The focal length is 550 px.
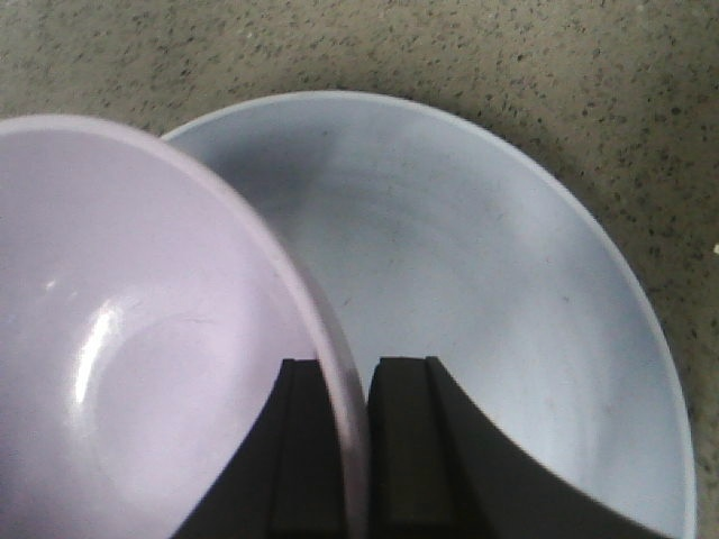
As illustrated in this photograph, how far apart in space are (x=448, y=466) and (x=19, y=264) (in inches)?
4.93

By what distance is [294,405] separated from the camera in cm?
9.4

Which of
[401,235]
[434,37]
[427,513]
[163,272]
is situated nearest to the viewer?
[427,513]

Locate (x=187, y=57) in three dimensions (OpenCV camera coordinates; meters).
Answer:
(-0.075, -0.083, 0.243)

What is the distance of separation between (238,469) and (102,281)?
101 millimetres

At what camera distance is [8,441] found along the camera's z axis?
0.159 meters

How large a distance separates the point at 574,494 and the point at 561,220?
0.373ft

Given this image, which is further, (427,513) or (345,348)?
(345,348)

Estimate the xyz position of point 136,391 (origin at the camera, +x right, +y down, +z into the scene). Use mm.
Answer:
(-66, 42, 165)

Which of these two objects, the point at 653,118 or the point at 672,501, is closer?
the point at 672,501

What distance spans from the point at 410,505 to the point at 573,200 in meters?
0.120

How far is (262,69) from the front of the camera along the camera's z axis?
0.766 feet

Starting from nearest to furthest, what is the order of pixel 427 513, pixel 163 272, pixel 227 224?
pixel 427 513 → pixel 227 224 → pixel 163 272

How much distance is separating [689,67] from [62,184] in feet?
0.655

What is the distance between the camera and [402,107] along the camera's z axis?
184 mm

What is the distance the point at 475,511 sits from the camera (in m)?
0.065

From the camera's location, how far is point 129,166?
0.125m

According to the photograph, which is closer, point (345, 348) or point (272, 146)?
point (345, 348)

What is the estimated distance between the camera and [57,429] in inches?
6.52

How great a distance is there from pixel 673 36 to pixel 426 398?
0.172 metres

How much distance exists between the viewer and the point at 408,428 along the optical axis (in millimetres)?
93

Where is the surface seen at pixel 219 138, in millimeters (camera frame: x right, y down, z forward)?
(-50, -40, 198)

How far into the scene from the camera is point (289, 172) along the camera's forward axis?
19.8 centimetres
